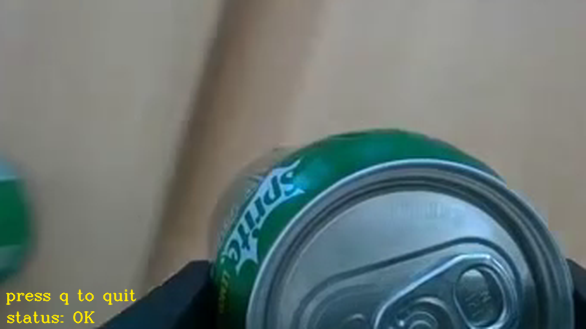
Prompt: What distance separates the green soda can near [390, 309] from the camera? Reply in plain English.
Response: 0.086 m.

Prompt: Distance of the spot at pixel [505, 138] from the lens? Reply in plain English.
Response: Depth: 0.275 m.

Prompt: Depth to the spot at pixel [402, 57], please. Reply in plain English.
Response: The depth is 0.282 m.

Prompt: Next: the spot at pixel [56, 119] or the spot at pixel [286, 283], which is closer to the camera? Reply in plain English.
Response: The spot at pixel [286, 283] sits closer.

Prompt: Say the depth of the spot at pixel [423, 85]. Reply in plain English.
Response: About 0.280 m.

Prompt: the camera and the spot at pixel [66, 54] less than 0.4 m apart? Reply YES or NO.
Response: YES

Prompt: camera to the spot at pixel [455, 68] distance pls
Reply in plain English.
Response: Around 0.278 m.

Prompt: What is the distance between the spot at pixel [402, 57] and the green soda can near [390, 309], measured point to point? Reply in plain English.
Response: roughly 0.214 m

